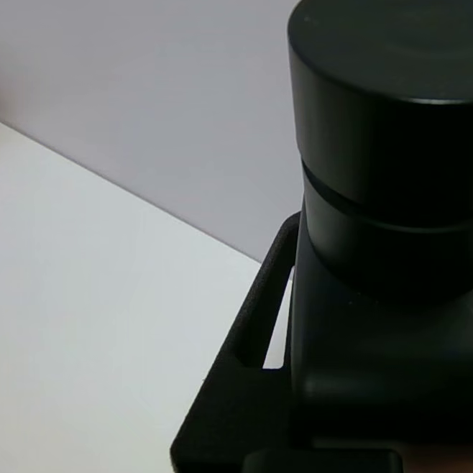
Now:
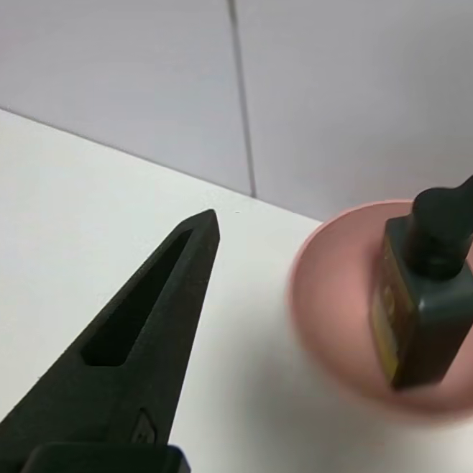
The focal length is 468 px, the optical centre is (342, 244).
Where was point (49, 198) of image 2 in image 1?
[74, 257]
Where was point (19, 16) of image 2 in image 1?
[80, 56]
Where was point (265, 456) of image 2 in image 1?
out of view
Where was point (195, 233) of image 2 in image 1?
on the gripper
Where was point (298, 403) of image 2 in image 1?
out of view
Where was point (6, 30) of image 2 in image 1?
[65, 69]
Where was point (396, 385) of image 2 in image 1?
out of view
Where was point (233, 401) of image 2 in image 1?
out of view
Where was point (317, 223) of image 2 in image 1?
hidden
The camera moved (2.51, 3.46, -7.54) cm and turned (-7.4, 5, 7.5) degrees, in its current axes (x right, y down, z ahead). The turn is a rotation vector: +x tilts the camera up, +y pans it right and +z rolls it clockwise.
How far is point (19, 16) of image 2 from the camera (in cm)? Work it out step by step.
Match in image 1: (80, 56)
Lens distortion: too large to triangulate
Estimated depth ~ 37.4 cm
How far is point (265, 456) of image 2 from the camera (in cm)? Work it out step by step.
Match in image 1: out of view, so can't triangulate
Estimated depth ~ 28.0 cm
